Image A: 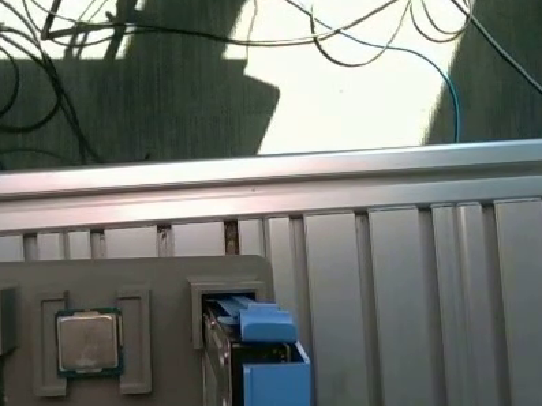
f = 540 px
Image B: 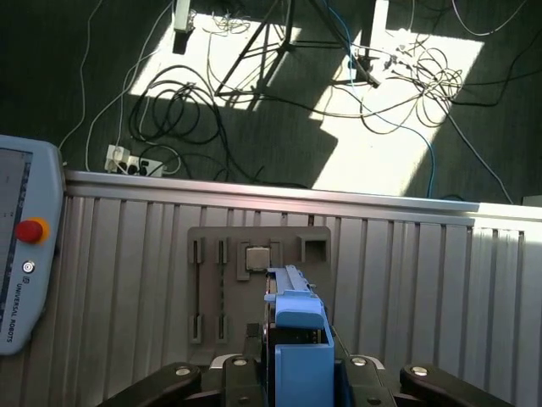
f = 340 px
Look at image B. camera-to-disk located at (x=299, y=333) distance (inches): 4.9
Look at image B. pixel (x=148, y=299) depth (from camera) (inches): 19.3
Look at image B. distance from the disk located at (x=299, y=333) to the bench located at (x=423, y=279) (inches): 17.2
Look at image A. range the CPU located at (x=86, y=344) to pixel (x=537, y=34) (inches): 52.0
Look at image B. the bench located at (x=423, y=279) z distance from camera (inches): 19.6
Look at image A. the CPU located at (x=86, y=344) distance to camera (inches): 11.2
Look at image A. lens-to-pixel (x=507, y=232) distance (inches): 13.7
